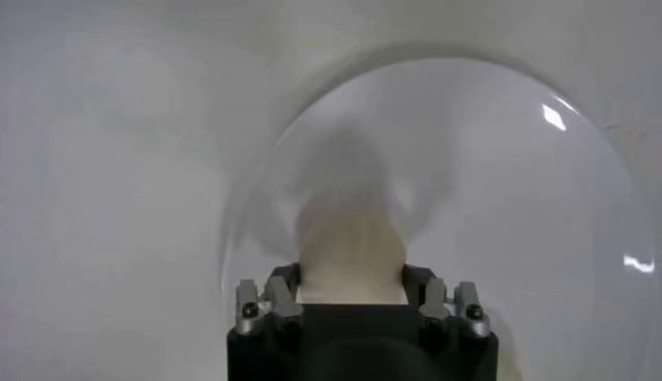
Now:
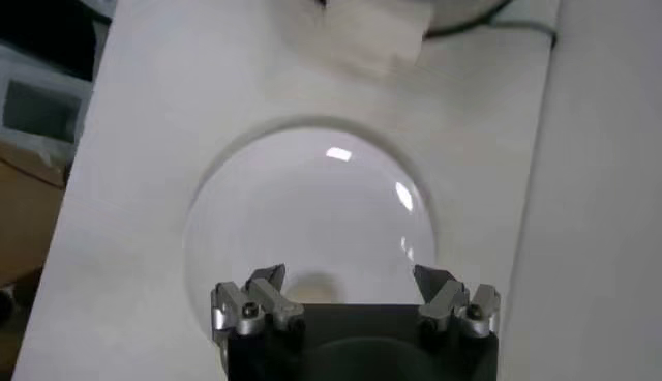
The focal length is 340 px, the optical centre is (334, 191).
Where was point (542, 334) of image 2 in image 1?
out of view
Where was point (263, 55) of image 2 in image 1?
out of view
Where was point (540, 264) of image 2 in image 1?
out of view
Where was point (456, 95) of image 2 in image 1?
out of view
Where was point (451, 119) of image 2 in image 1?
[607, 20]
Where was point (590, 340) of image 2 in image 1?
out of view
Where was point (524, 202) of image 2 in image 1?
out of view
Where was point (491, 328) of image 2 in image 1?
on the gripper
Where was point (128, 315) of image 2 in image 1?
out of view
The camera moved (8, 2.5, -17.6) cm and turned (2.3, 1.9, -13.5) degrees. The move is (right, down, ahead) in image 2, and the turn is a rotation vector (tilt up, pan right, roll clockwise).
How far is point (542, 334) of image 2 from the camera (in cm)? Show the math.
Same point in image 1: out of view, so can't triangulate
Estimated depth ~ 43.1 cm
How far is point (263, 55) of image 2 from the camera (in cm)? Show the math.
Same point in image 1: out of view, so can't triangulate
Estimated depth ~ 43.2 cm
